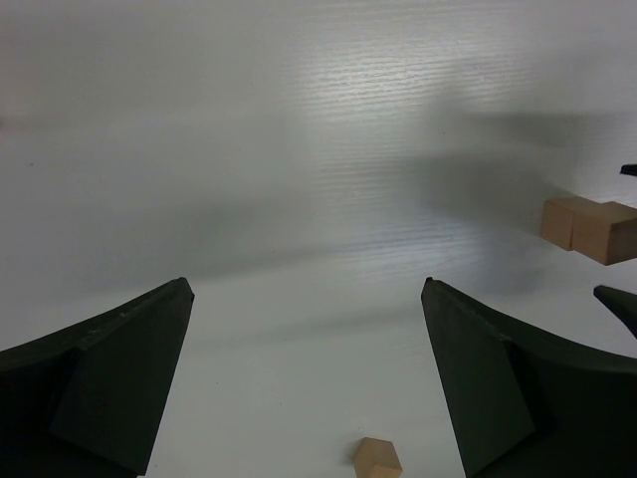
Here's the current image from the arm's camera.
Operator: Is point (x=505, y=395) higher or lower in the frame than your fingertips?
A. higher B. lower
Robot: B
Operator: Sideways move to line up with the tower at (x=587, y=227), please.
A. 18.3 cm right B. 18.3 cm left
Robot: A
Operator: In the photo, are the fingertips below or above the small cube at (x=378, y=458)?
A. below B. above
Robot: B
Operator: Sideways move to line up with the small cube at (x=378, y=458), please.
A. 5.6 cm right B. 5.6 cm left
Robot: A
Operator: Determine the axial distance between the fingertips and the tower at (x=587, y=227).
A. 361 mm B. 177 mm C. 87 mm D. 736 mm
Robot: C
